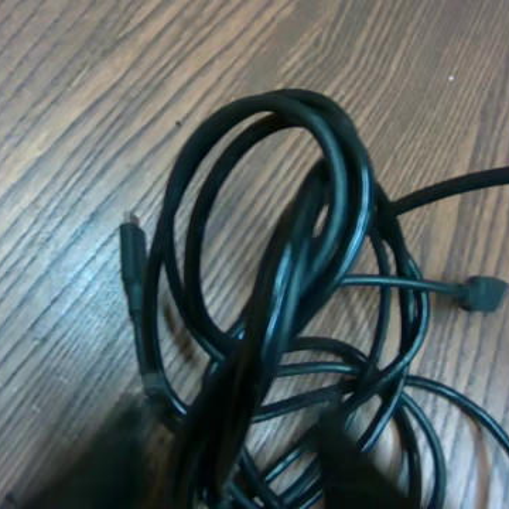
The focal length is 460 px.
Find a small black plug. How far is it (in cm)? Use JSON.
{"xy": [484, 289], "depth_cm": 19.5}
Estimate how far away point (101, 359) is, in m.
0.166
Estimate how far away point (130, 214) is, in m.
0.182
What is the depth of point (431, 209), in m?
0.211
